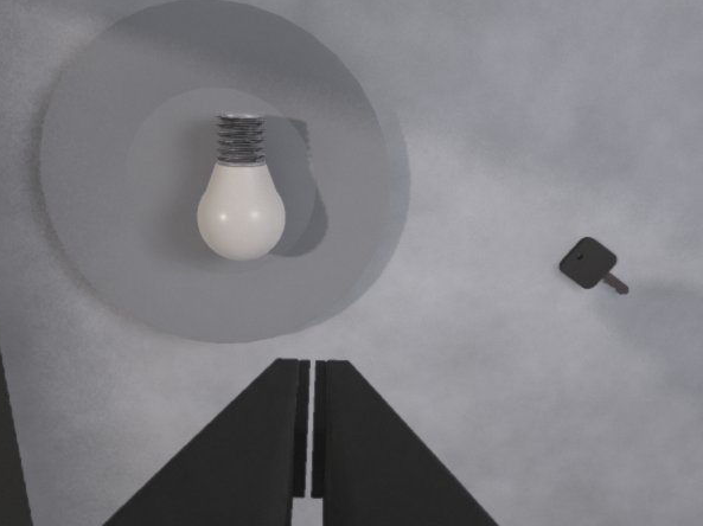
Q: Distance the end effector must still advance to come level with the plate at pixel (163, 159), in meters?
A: 0.18 m
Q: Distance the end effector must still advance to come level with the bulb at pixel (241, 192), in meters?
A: 0.14 m
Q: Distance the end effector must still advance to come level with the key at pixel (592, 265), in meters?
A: 0.18 m
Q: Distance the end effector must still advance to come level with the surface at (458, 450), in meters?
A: 0.18 m
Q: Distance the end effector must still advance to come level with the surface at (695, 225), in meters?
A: 0.19 m
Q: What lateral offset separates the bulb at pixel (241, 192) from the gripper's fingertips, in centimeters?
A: left 4 cm
